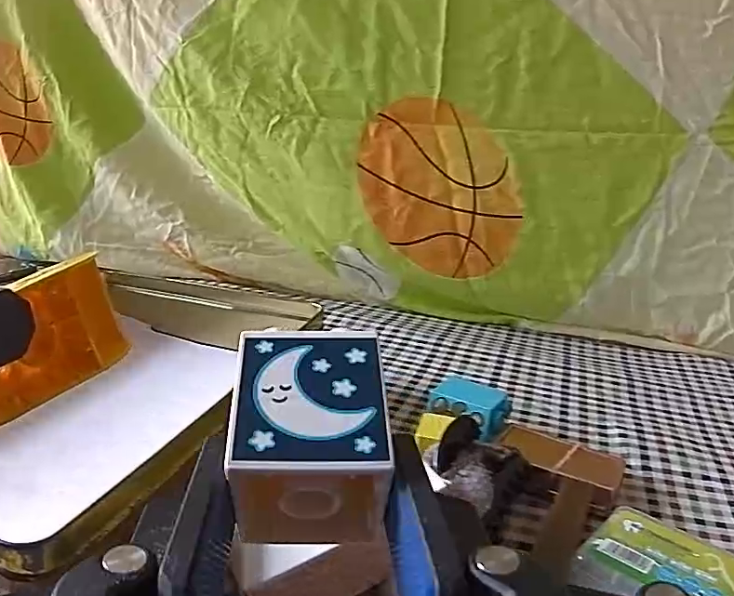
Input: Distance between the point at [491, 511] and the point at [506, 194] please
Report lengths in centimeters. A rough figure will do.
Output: I'd say 33cm.
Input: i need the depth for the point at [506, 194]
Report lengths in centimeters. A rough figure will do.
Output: Roughly 49cm.
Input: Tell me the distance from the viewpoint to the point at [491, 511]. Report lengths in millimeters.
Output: It's roughly 217mm from the lens.
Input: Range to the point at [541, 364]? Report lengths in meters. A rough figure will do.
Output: It's roughly 0.45m from the lens.
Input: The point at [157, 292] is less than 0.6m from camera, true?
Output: Yes
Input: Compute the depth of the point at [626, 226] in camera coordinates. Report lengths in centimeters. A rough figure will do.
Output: 47cm from the camera.
